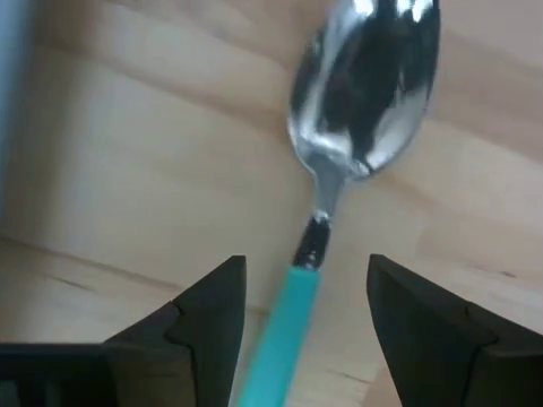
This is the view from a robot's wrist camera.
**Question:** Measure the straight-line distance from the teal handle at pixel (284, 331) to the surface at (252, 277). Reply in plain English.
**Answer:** About 0.9 inches.

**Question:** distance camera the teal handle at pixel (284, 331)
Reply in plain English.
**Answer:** It's 5.2 inches away.

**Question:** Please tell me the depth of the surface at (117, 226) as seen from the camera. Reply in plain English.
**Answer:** 5.0 inches from the camera.

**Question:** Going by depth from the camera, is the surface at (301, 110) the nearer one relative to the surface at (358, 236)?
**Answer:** Yep.

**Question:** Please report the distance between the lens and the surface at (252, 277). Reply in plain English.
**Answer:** The surface at (252, 277) sits about 5.4 inches away.

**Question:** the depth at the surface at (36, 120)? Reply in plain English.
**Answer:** Close to 4.6 inches.

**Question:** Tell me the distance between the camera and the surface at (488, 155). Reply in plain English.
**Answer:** It's about 5.2 inches away.

